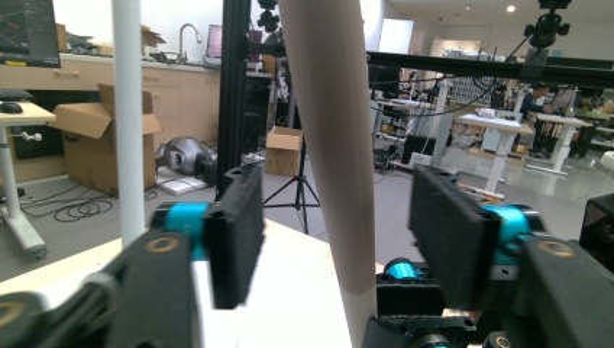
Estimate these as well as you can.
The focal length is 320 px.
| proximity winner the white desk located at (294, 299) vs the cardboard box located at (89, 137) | The white desk. |
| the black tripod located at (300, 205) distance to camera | 182cm. |
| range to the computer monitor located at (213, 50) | 341cm. |
